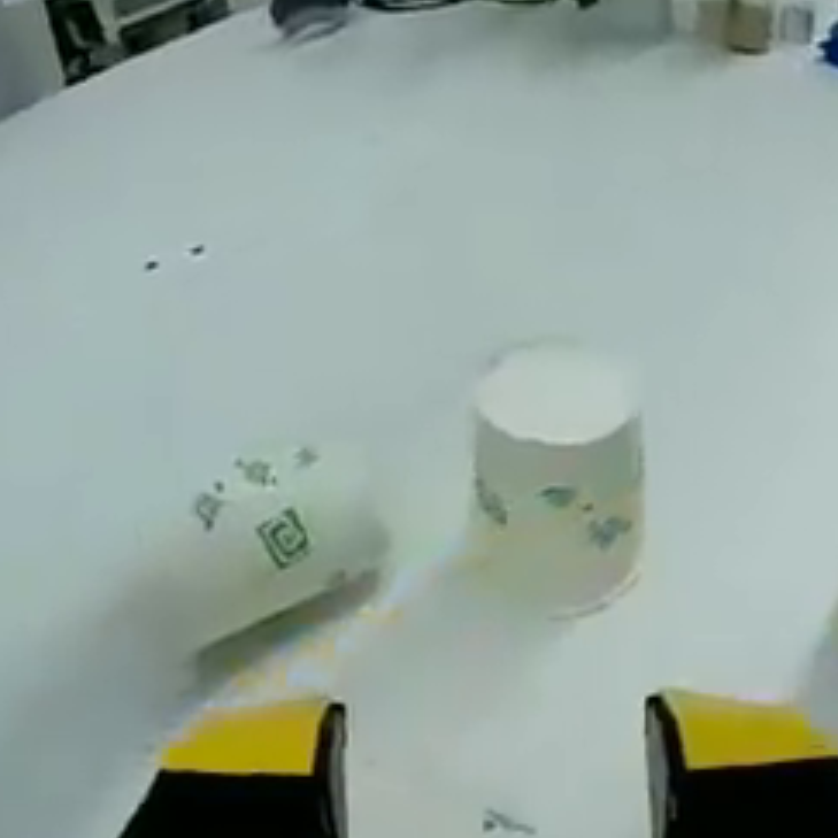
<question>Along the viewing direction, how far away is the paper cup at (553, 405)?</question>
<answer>0.224 metres.</answer>
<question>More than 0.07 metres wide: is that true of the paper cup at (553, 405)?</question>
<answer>No.</answer>
